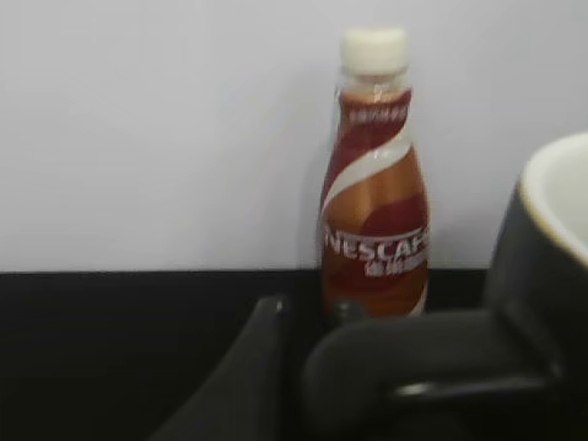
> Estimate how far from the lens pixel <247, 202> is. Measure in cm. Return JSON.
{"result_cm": 37.4}
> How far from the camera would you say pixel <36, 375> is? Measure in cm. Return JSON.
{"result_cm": 30.4}
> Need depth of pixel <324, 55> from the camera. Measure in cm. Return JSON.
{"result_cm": 33.6}
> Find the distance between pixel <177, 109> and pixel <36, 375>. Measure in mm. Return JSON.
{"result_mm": 159}
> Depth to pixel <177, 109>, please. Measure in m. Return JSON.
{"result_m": 0.353}
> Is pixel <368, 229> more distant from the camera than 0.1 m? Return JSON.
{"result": true}
